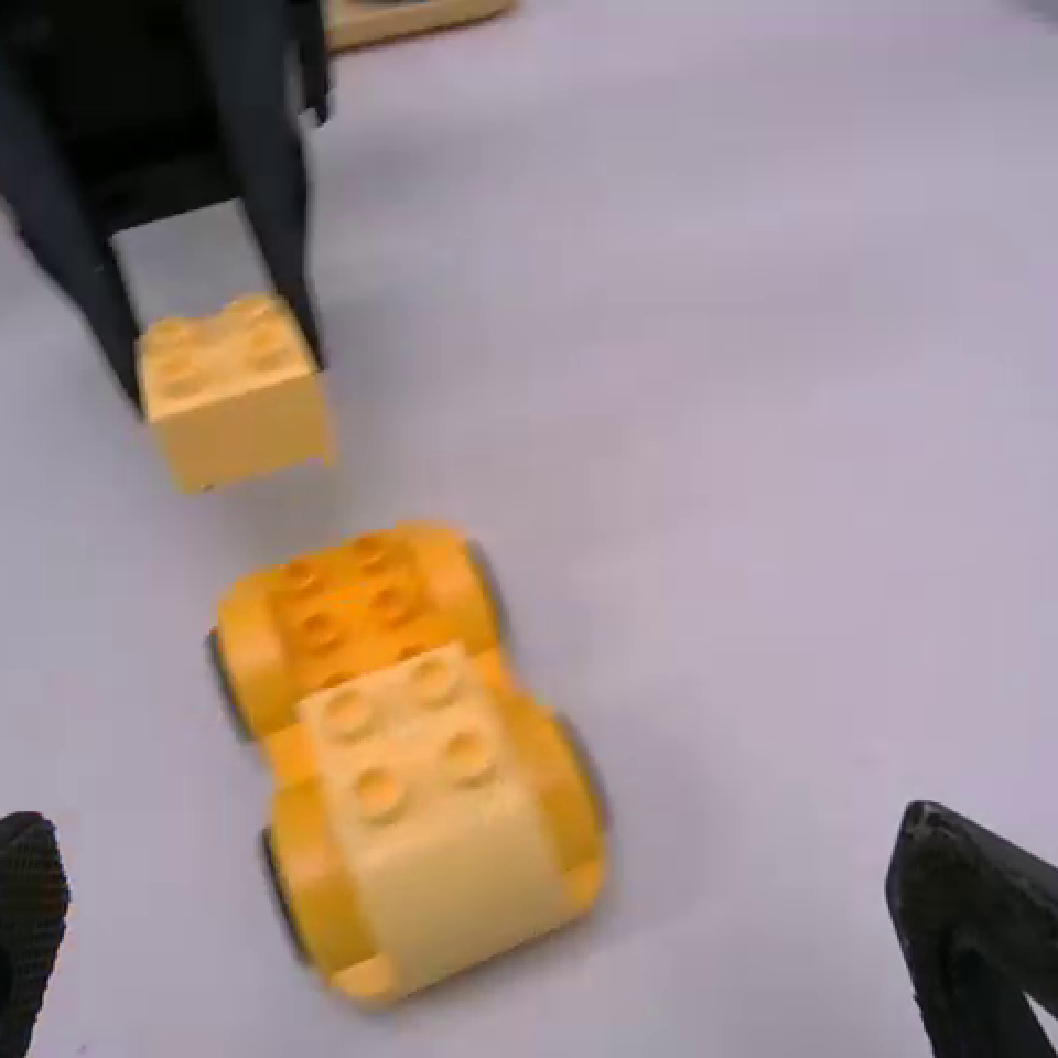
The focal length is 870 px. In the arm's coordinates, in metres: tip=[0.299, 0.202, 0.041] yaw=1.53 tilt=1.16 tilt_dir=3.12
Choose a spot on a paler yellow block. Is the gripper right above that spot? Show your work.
Paler yellow block: at (232, 391)
Going straight down, the gripper lands at: (499, 1021)
Offset right in the image ≈ -0.044 m
Offset up in the image ≈ 0.089 m
Image right, in the arm's axes = (cos(yaw), sin(yaw)) = (cos(1.53), sin(1.53)) = (0.041, 0.999)
Image up, in the arm's axes = (-sin(yaw), cos(yaw)) = (-0.999, 0.041)
Move = offset right × image right + offset up × image up = -0.044 × (0.041, 0.999) + 0.089 × (-0.999, 0.041) = (-0.091, -0.040) m
Goal = tip + move = (0.299, 0.202) + (-0.091, -0.040) = (0.208, 0.162) m
Length of the move = √((-0.091)² + (-0.040)²) = 0.099 m
Lined up (within 0.02 m)? 0.099 ≥ 0.02, so no
